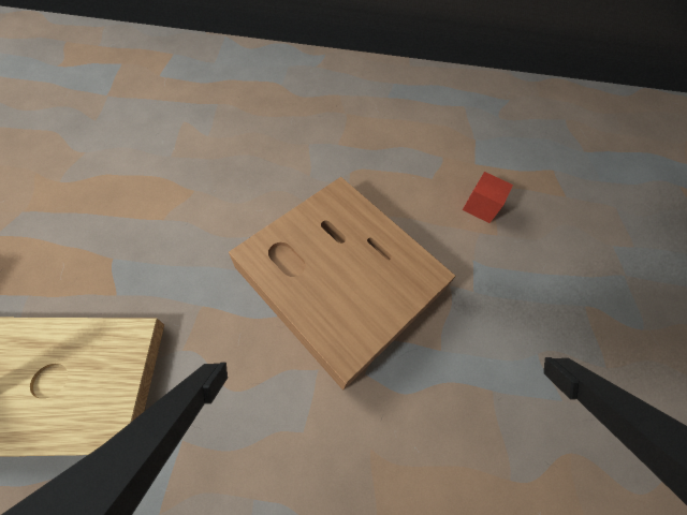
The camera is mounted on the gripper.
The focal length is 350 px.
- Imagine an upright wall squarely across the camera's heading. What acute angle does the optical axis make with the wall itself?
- 29°.
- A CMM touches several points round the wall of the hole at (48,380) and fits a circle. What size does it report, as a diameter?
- 2 centimeters.
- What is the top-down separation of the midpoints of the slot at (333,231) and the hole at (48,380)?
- 22 centimeters.
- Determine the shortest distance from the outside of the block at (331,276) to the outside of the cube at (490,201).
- 8 centimeters.
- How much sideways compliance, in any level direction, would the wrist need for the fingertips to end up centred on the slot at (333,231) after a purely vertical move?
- 14 centimeters.
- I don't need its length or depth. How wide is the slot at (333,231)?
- 1 centimeter.
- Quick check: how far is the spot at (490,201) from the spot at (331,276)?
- 17 centimeters.
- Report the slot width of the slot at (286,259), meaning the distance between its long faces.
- 2 centimeters.
